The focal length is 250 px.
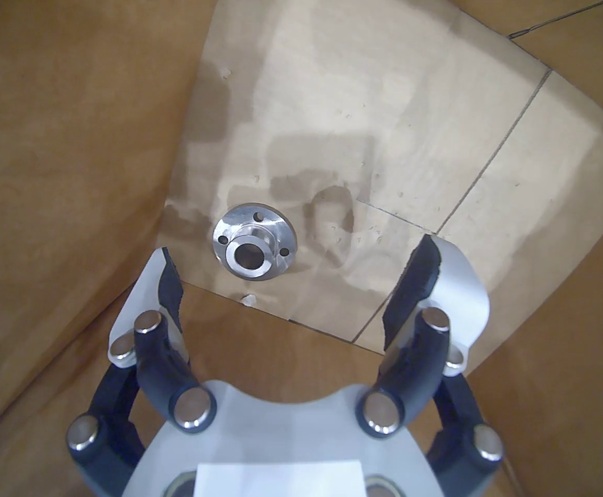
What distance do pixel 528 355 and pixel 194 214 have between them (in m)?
0.275

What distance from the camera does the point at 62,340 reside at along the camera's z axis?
106 millimetres

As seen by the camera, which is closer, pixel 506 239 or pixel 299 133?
pixel 299 133

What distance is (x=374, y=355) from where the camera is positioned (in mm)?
219

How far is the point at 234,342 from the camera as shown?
0.164 m

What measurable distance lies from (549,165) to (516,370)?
157 millimetres

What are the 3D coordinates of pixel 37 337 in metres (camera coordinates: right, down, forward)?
(-0.102, 0.035, 0.088)

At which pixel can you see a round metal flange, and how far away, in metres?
(254, 244), 0.164 metres

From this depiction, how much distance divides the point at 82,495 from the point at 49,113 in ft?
0.408

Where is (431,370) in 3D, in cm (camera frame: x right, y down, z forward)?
(3.5, 3.3, 6.8)

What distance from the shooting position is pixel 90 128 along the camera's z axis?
0.075 m

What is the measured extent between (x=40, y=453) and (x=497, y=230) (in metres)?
0.260

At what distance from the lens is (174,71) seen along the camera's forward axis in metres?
0.108

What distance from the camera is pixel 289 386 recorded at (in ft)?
0.521

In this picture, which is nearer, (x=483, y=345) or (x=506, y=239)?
(x=506, y=239)

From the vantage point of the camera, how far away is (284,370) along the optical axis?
165 millimetres

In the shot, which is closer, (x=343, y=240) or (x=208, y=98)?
(x=208, y=98)

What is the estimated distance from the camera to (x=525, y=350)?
0.641 ft
